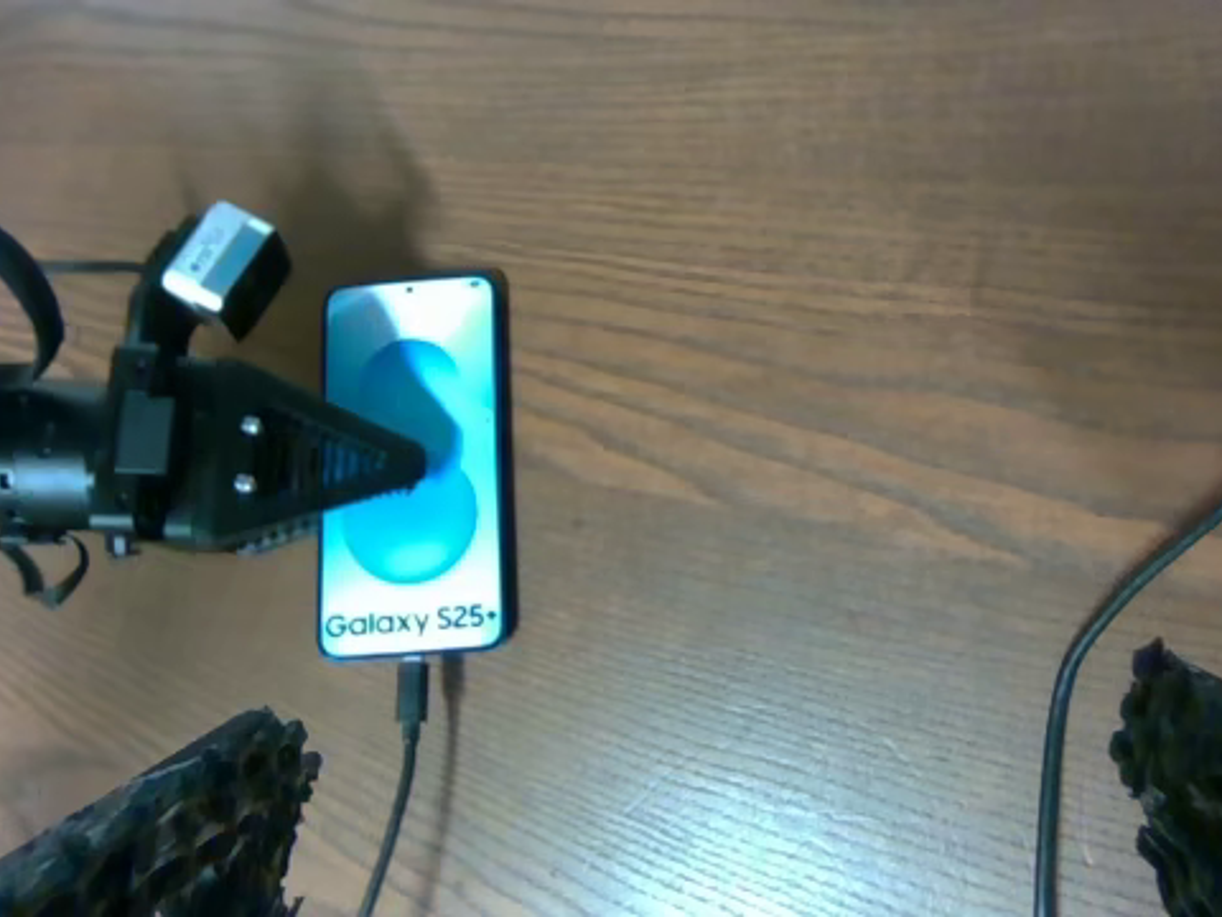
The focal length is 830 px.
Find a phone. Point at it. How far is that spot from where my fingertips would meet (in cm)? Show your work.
Where the fingertips would meet: at (675, 757), depth ≈ 9.5 cm
Phone: at (416, 546), depth ≈ 33.4 cm
Forward = object depth - fingertip depth = 33.4 - 9.5 = 23.9 cm
Right of the fingertips ≈ -10.5 cm
Down from the fingertips ≈ 0.2 cm
Total distance = √(forward² + right² + down²) = √(23.9² + (-10.5)² + 0.2²) = 26.1 cm
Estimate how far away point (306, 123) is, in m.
0.420
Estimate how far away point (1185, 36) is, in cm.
26.7
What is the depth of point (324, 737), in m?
0.351
